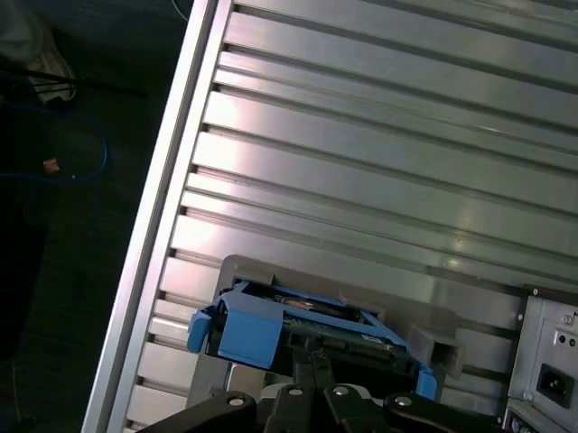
1. Looking at this photo, what's the depth of the disk at (x=271, y=320), in cm? Format: JSON
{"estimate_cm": 16.7}
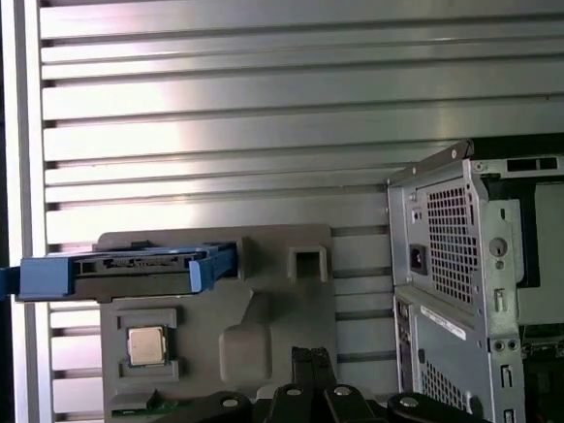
2. Looking at this photo, what's the depth of point (x=183, y=181), in cm? Format: JSON
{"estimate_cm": 36.6}
